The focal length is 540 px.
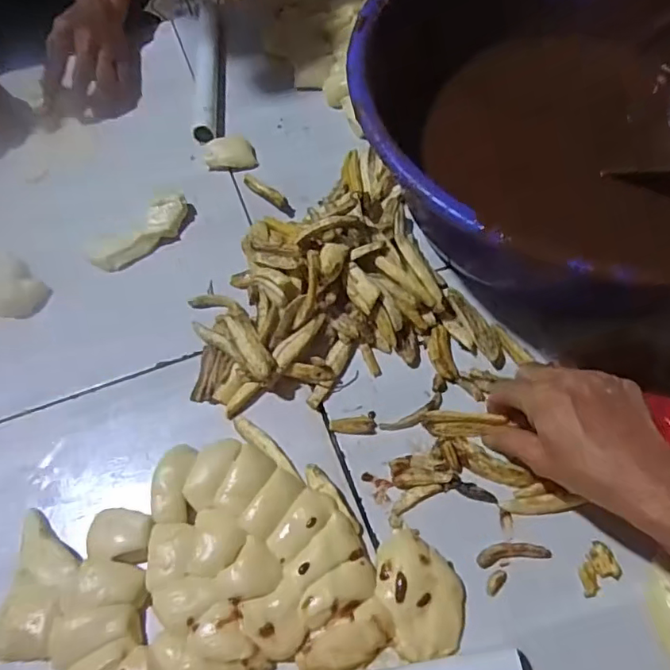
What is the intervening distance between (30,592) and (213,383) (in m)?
0.197

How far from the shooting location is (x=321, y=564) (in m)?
0.375

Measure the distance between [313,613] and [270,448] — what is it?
12.4cm

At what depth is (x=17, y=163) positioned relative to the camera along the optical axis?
0.598 m

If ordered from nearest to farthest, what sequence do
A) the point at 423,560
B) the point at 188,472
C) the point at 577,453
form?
the point at 577,453 < the point at 423,560 < the point at 188,472

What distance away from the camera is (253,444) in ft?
1.393

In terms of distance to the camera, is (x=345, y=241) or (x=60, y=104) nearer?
(x=345, y=241)

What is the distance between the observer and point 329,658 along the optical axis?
352mm

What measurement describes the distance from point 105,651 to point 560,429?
0.331 m

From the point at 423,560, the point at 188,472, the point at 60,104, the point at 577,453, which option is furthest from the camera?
the point at 60,104

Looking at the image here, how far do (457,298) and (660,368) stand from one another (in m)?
0.171

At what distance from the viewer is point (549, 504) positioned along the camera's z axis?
39.9cm

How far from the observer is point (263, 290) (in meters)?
0.472

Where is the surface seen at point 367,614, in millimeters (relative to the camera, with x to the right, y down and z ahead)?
(22, 187, 362)

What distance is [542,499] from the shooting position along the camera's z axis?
0.400 meters

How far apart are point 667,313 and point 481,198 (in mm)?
183

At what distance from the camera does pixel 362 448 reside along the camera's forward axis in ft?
1.423

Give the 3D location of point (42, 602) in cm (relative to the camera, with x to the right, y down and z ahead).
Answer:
(-20.3, 18.6, 37.3)

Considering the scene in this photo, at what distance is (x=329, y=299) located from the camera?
0.457m

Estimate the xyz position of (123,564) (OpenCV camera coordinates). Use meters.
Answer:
(-0.152, 0.165, 0.387)

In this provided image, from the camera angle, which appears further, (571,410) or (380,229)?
(380,229)

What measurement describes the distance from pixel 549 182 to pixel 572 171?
0.064 feet

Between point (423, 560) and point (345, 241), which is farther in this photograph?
point (345, 241)
